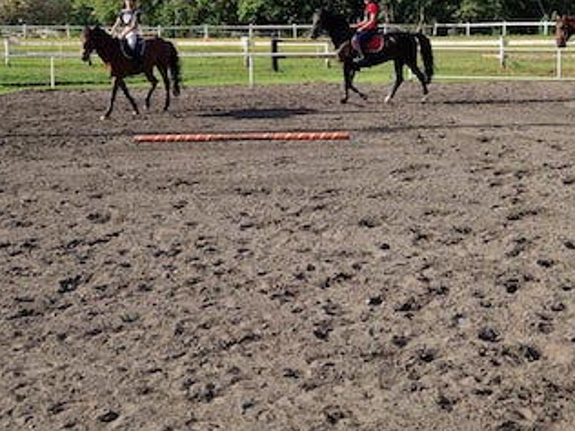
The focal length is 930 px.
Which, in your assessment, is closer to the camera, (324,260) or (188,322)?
(188,322)

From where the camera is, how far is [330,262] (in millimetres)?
7106

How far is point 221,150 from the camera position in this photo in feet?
42.9

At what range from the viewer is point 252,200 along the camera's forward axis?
953cm

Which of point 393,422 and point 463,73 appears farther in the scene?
point 463,73

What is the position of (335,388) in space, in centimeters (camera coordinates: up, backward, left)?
(-88, -479, -25)

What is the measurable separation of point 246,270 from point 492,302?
190 cm

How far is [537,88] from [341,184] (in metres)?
13.5

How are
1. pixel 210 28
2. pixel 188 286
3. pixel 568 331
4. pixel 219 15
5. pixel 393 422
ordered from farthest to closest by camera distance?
pixel 219 15 > pixel 210 28 > pixel 188 286 > pixel 568 331 > pixel 393 422

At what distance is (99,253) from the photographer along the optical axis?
24.7 ft

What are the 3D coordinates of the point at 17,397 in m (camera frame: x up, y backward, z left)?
(-0.92, -4.79, 1.37)

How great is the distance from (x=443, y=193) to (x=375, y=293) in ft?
11.7

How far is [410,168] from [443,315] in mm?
5539

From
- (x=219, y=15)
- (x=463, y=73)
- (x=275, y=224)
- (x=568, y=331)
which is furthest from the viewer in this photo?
(x=219, y=15)

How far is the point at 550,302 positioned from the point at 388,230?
2318 millimetres

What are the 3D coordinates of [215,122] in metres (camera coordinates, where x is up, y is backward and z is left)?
(1.68, -16.59, 1.29)

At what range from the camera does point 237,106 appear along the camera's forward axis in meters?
19.4

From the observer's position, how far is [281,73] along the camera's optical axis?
2992cm

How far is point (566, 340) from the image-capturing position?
5.32 m

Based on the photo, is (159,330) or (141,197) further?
(141,197)

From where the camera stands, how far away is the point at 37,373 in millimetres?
5082

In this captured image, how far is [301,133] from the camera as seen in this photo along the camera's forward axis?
45.3ft

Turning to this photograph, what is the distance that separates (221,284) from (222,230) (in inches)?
66.9
